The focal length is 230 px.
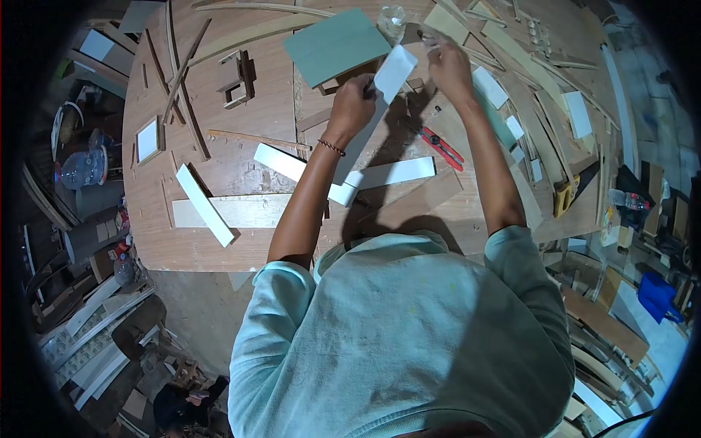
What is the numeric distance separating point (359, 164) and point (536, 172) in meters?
0.505

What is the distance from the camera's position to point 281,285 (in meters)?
0.256

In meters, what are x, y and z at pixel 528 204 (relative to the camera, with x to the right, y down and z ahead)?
(0.450, -0.061, 0.487)

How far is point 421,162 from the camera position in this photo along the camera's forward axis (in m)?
0.475

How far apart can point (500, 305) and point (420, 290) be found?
0.095 meters

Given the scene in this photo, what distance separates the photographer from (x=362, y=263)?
0.953 feet

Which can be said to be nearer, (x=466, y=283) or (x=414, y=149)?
(x=466, y=283)

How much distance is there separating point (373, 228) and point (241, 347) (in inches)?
15.22

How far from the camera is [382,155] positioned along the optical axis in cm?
49.1

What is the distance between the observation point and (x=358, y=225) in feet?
1.692

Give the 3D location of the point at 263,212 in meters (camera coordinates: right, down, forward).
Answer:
(-0.237, -0.034, 0.500)

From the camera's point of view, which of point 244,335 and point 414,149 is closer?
point 244,335

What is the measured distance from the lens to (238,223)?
1.656ft

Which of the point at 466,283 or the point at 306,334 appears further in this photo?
the point at 466,283

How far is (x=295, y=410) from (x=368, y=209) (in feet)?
1.406

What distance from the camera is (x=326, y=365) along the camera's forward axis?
17.7cm

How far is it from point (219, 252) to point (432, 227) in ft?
1.914

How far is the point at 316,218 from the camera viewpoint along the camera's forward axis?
31.4cm

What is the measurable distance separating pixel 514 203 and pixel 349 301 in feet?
0.866

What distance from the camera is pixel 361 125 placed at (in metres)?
0.278

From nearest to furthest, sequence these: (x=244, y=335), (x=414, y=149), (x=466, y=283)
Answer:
1. (x=244, y=335)
2. (x=466, y=283)
3. (x=414, y=149)

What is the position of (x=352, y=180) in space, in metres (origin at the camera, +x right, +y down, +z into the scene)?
(-0.023, -0.102, 0.489)

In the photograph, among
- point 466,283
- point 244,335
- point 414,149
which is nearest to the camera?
point 244,335
